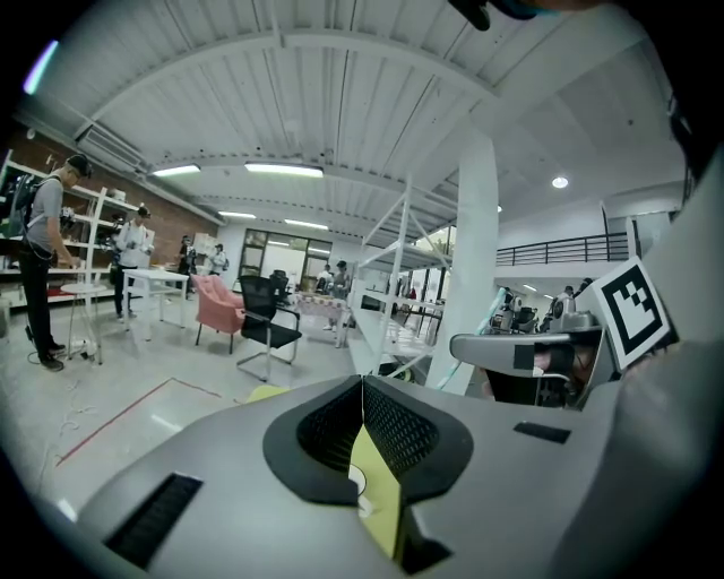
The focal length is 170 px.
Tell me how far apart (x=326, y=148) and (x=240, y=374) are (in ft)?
9.81

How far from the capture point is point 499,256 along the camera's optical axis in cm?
629.5

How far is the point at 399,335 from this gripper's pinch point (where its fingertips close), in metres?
1.73

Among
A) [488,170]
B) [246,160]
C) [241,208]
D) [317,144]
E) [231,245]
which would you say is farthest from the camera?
[231,245]

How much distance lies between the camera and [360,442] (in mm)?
381

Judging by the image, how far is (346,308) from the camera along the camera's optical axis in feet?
8.82

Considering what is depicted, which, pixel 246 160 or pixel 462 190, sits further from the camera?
pixel 246 160

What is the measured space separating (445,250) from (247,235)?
7.60 meters

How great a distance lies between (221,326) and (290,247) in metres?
3.65

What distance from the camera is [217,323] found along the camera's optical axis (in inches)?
66.10

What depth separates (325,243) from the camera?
197.46 inches

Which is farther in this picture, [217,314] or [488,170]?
[217,314]

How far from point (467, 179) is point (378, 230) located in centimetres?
123.0

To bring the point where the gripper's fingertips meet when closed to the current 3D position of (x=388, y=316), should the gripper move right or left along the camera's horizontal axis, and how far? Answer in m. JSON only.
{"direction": "right", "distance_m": 0.187}

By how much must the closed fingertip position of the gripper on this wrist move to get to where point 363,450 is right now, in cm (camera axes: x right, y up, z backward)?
(-0.3, -36.7, -24.5)

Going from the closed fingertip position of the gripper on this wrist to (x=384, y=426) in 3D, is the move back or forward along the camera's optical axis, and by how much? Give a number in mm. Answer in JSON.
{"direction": "back", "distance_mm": 25}

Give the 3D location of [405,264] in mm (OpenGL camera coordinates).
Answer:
(536, 336, -2046)

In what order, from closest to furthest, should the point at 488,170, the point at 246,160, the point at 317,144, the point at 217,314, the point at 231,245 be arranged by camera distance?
1. the point at 488,170
2. the point at 217,314
3. the point at 317,144
4. the point at 246,160
5. the point at 231,245

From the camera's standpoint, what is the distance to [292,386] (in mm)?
1511

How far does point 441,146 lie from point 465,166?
75.5 centimetres

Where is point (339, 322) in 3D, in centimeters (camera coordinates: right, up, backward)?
(-35.5, -51.4, -275.8)

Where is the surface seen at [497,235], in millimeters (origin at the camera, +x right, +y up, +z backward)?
(1017, 419, -1059)

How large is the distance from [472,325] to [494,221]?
2.634ft

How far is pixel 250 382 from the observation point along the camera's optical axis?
4.441ft

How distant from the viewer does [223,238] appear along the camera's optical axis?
4.57m

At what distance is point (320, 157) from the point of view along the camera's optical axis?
2.18 meters
